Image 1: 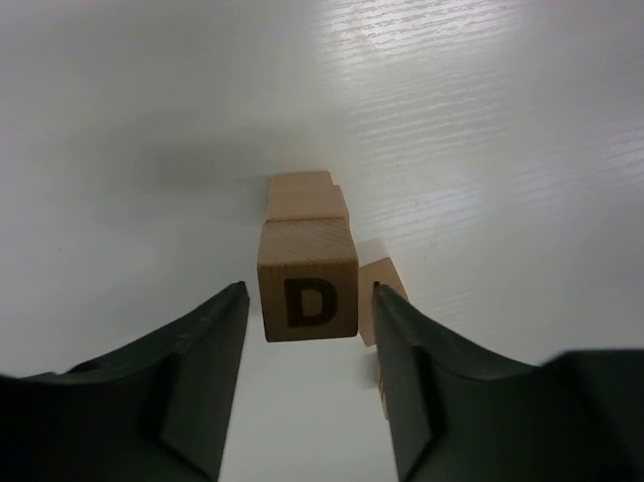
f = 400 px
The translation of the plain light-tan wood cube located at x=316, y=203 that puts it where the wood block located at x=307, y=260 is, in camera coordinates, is 0.002 meters left, 0.020 meters down and 0.037 meters back.
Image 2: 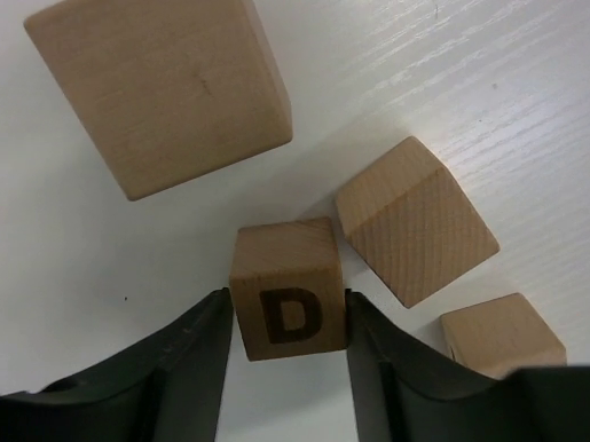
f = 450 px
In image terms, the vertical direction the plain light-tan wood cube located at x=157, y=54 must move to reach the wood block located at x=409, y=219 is down.
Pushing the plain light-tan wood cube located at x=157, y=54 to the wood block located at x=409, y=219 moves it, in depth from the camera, farther
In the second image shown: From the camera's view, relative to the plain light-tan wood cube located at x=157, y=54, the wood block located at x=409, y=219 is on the right.
